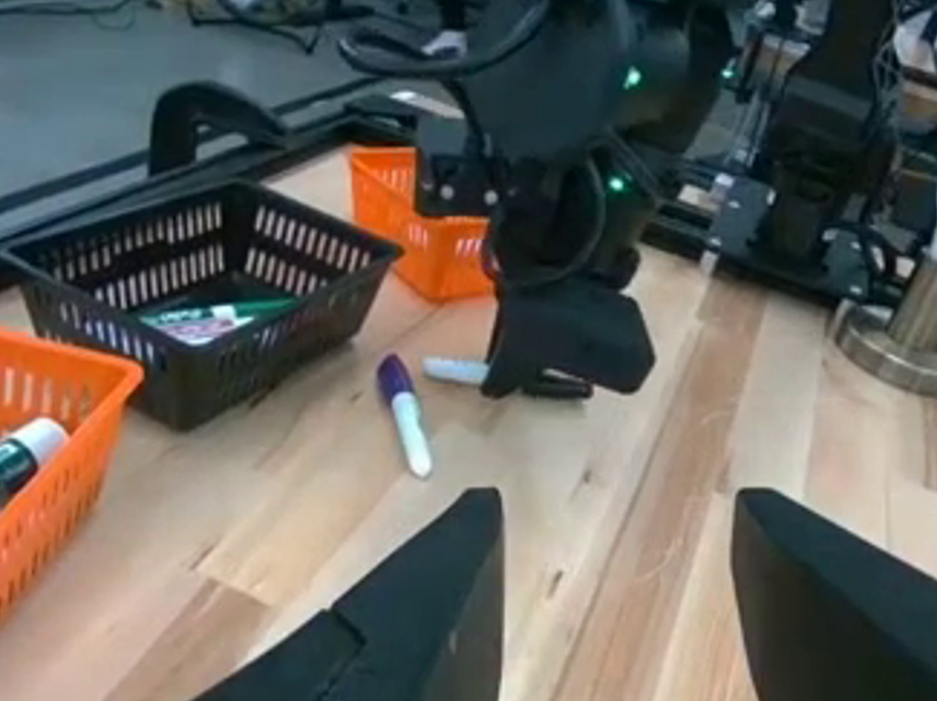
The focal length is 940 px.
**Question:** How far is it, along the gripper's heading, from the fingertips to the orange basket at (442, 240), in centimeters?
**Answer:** Roughly 42.9 cm ahead of the tips.

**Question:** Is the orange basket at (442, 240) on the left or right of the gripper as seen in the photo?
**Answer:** Should be left.

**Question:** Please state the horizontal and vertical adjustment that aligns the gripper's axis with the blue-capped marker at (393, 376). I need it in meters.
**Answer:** The gripper should go 0.085 m to the left and 0.102 m down.

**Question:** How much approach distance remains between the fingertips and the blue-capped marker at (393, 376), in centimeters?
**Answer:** About 33.5 cm.

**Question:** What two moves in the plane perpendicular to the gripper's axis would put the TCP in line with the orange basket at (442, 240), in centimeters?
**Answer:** The alignment correction needed for the orange basket at (442, 240) in the gripper's frame is 6.9 cm to the left and 5.4 cm down.

